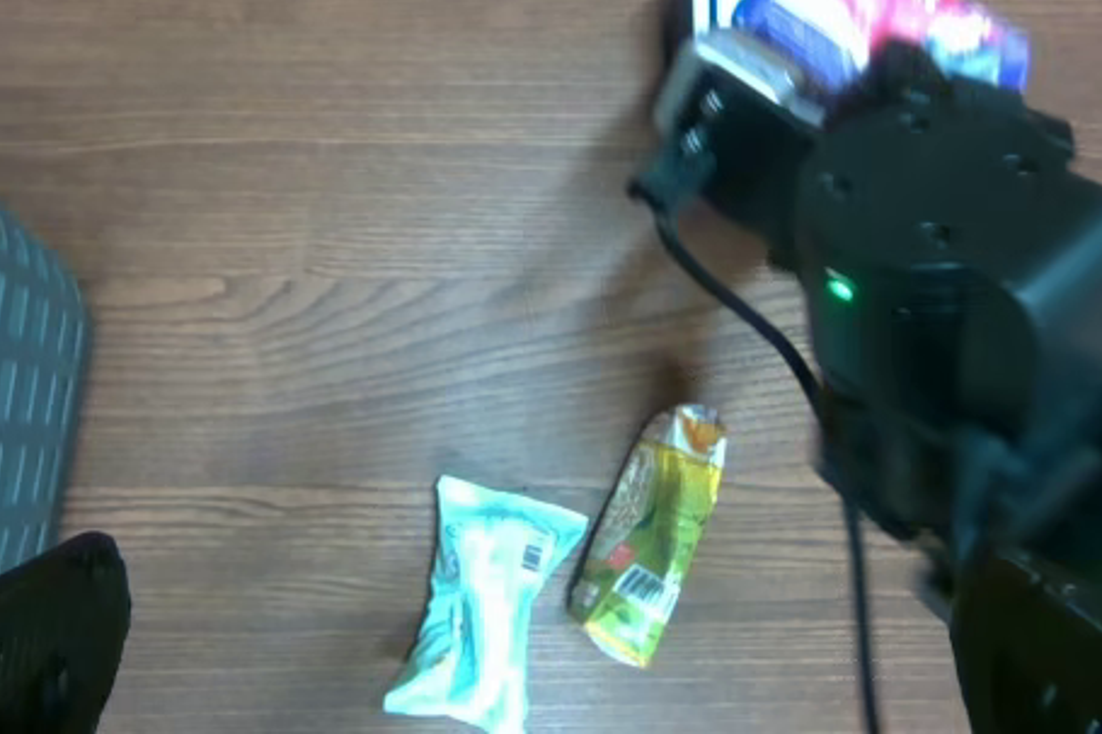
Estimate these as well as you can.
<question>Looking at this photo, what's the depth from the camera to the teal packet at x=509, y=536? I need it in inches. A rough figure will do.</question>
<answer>Approx. 17 inches</answer>
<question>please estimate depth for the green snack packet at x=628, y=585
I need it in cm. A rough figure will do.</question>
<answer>Approx. 41 centimetres</answer>
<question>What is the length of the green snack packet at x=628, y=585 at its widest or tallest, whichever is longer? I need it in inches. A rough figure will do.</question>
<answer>Approx. 5 inches</answer>
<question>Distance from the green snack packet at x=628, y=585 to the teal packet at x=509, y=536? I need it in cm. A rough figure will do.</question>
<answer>Approx. 7 centimetres</answer>
